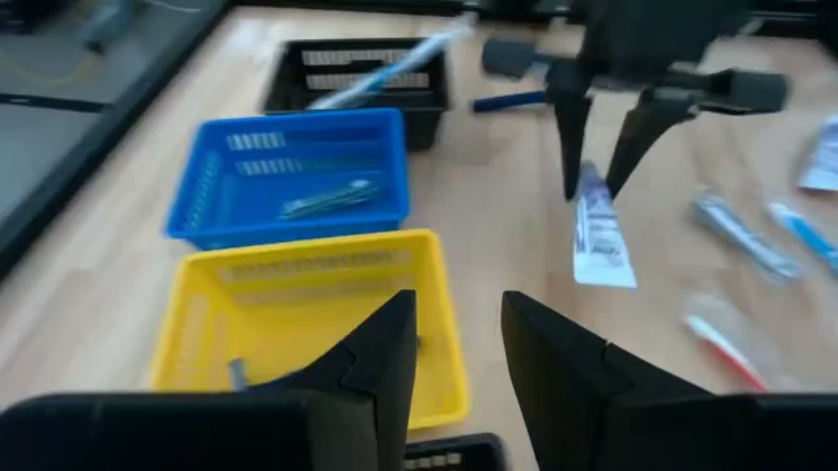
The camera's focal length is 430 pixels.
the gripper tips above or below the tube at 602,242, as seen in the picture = below
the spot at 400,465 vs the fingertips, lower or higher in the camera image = lower
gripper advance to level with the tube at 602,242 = 15.7 centimetres
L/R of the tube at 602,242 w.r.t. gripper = right
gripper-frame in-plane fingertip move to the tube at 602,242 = right: 10.5 centimetres, then down: 3.9 centimetres
